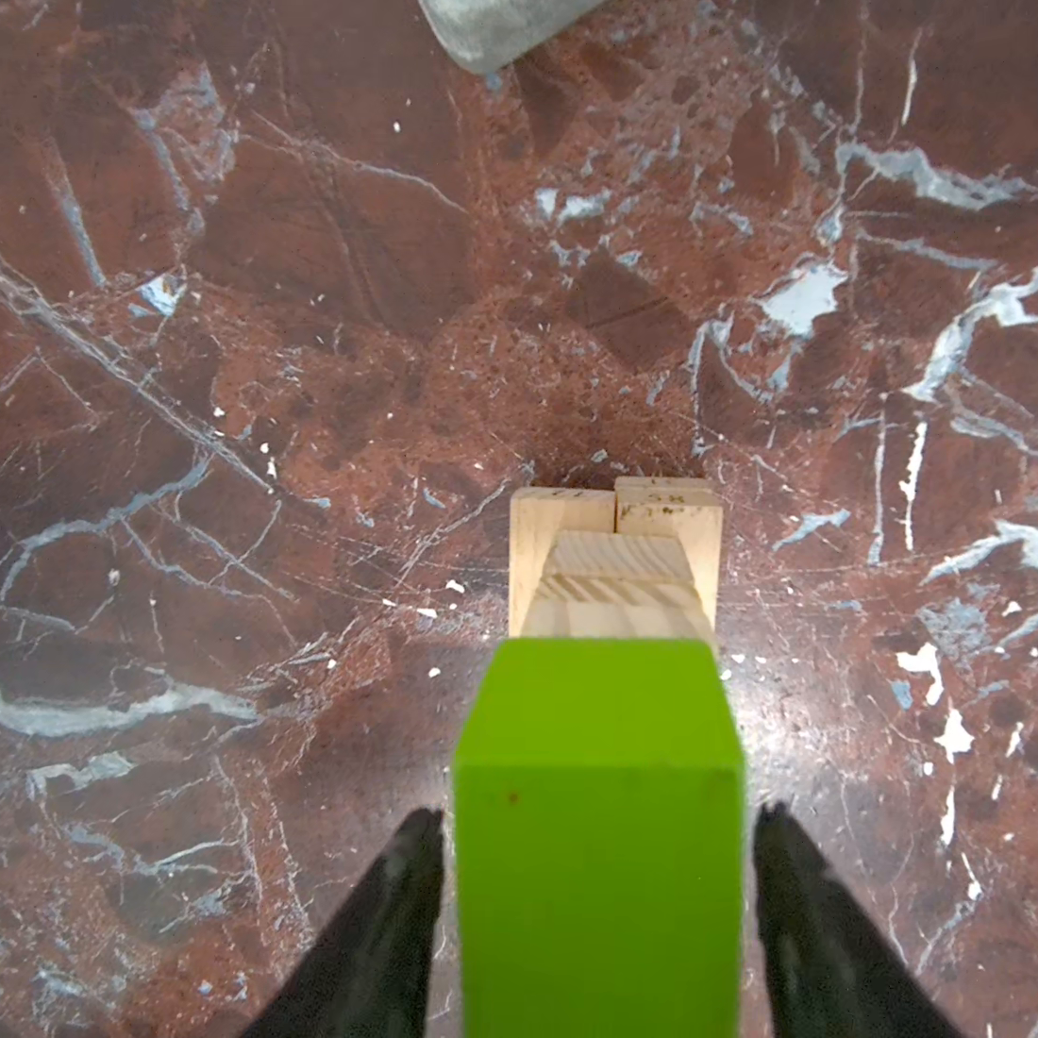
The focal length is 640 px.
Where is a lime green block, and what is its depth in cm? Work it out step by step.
Pixel: (598, 776)
Endpoints: (456, 837), (742, 837)
Apparent size = 742 - 456 = 286 px
True size ≈ 2.8 cm
Depth = focal length * true size / apparent size = 640 * 2.8 / 286 = 6.3 cm
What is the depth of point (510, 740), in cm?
6.6
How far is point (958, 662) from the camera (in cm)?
18.0
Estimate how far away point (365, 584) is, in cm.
18.6
